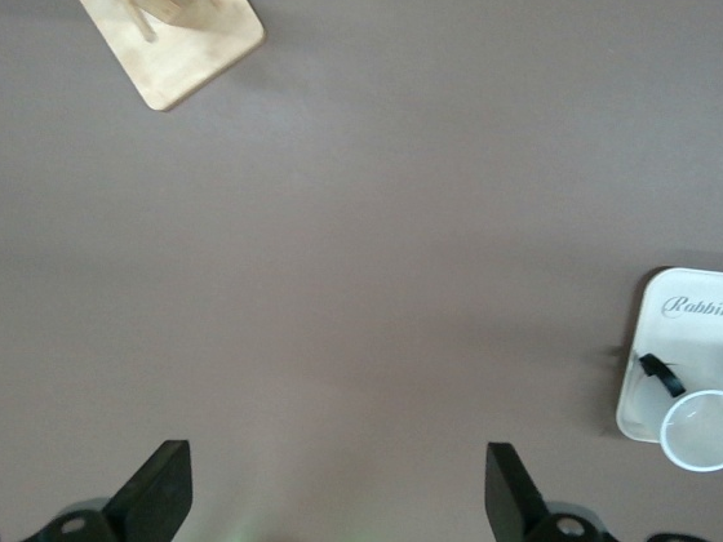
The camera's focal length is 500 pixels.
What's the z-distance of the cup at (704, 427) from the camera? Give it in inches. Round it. Approximately 23 in
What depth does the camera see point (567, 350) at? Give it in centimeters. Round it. Approximately 61 cm
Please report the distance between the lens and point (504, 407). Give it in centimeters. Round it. Approximately 63 cm
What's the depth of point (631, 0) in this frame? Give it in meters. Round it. Approximately 0.53 m
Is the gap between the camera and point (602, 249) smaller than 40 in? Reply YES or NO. YES
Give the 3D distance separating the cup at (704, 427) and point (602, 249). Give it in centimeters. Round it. Approximately 25 cm
